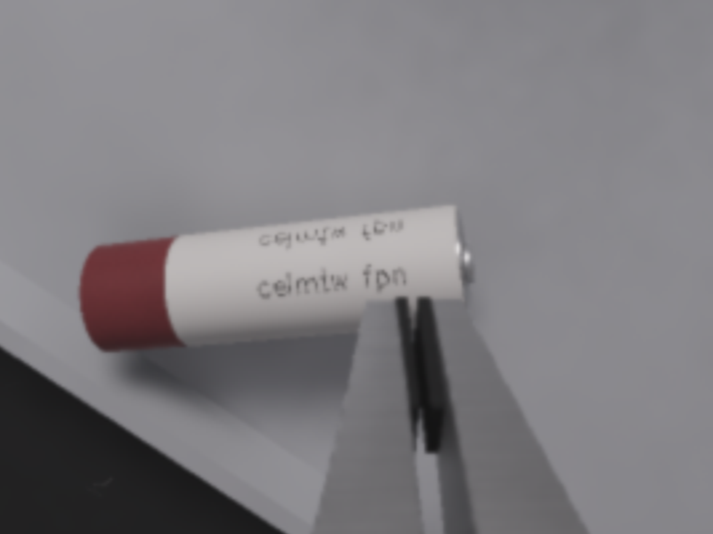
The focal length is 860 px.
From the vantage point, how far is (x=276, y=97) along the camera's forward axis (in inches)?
6.12

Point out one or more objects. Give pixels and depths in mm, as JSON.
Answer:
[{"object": "battery", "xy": [271, 279], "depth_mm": 149}]

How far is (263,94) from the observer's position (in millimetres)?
155

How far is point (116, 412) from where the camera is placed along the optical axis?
0.565 ft

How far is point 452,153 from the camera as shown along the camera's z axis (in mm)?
156
